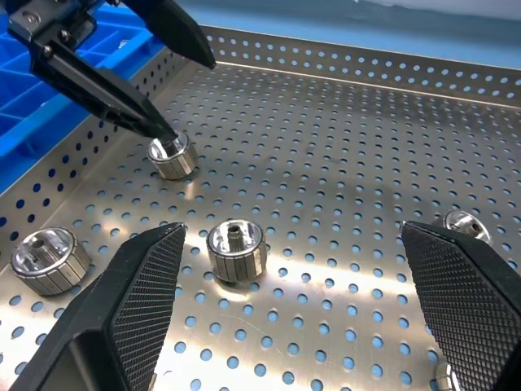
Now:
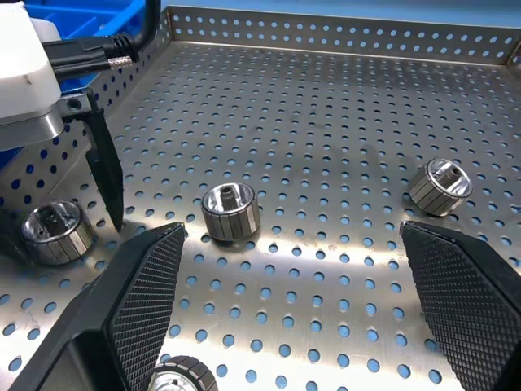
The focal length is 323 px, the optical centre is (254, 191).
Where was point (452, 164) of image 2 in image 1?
[472, 217]
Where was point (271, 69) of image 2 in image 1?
[289, 95]
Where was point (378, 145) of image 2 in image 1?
[394, 186]
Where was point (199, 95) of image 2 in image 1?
[214, 118]
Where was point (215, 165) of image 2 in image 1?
[224, 195]
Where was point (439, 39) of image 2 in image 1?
[462, 77]
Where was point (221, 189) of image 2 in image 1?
[229, 227]
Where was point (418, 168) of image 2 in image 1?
[435, 215]
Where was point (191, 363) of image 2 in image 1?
out of view
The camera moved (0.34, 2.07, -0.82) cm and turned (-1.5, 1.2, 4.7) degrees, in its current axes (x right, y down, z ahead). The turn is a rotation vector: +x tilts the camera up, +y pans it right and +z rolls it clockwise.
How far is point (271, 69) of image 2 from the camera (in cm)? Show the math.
In image 1: (289, 95)
Lens distortion: small
Corrected for the turn = (289, 95) rotated by (1.5, -1.2, -4.7) degrees = (274, 84)
Disparity in y = 84 − 69 = 15 px
Pixels from centre = 84 − 191 = -107 px
Depth = (focal length × move down − pixels from centre × move ahead) ÷ disparity = (323 × 2.07 − (-107) × (-0.82)) ÷ 15 = (668.61 − 87.74) ÷ 15 = 580.87 ÷ 15 = 38.7 cm
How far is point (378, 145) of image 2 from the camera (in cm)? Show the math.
In image 1: (394, 186)
Lens distortion: small
Corrected for the turn = (394, 186) rotated by (1.5, -1.2, -4.7) degrees = (385, 167)
Disparity in y = 167 − 145 = 22 px
Pixels from centre = 167 − 191 = -24 px
Depth = (focal length × move down − pixels from centre × move ahead) ÷ disparity = (323 × 2.07 − (-24) × (-0.82)) ÷ 22 = (668.61 − 19.68) ÷ 22 = 648.93 ÷ 22 = 29.5 cm
